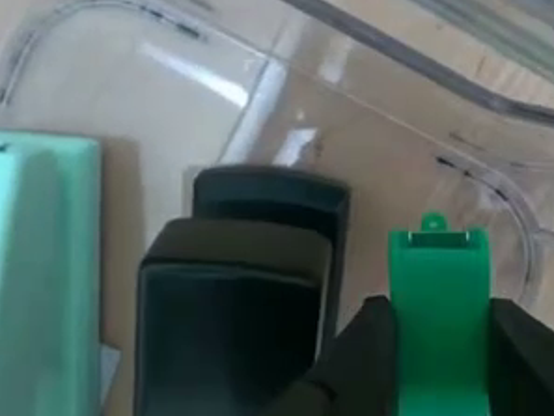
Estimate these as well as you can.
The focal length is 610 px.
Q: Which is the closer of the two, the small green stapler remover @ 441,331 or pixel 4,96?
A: The small green stapler remover @ 441,331
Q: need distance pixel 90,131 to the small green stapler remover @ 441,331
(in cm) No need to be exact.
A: About 10 centimetres
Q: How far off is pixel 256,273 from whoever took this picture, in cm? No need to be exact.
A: About 12 centimetres
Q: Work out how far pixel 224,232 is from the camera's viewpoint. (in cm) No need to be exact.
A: About 13 centimetres
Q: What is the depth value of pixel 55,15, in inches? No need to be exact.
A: About 6 inches
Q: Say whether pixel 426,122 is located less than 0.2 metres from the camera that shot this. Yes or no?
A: Yes
